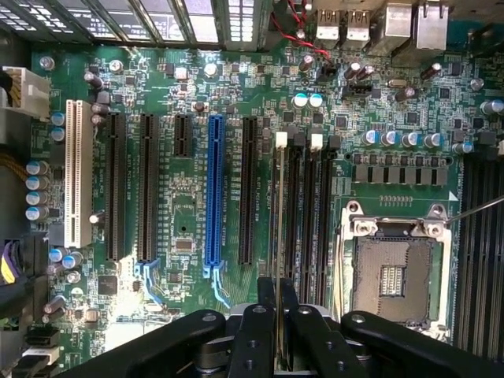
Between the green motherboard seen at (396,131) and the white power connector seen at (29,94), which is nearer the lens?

Should be the white power connector.

